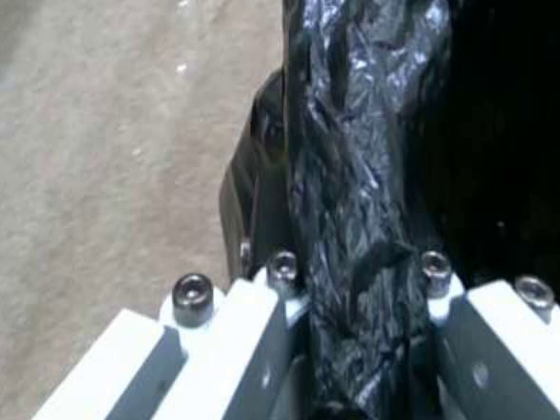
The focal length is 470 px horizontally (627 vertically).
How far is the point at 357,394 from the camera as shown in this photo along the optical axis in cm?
9.1

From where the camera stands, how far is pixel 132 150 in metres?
0.380

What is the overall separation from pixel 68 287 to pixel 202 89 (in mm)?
159

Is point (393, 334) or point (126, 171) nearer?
point (393, 334)

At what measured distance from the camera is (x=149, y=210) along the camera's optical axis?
14.51 inches

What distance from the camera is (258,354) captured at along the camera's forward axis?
0.274 feet

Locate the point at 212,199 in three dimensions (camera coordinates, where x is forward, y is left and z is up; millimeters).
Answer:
(378, 54, 7)

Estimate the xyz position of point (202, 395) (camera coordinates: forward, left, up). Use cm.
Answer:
(7.4, 1.2, -2.1)

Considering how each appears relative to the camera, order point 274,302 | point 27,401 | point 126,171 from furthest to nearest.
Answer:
point 126,171
point 27,401
point 274,302

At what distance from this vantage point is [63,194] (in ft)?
1.189

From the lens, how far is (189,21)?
41.9cm

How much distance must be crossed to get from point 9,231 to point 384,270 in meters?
0.337

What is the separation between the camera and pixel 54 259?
13.72 inches

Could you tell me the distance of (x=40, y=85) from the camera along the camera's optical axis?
0.385 m

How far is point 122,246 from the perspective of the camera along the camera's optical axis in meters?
0.357

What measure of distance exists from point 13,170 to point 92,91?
7.6 cm

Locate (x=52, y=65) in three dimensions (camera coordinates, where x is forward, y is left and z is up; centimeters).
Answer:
(39.2, 19.3, 9.3)

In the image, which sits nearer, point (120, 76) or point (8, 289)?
point (8, 289)

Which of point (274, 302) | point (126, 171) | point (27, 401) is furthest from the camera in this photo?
point (126, 171)

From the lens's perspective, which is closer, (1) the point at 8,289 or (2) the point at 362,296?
(2) the point at 362,296

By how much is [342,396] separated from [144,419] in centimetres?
3.6

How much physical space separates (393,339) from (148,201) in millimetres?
305

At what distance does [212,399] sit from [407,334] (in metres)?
0.042
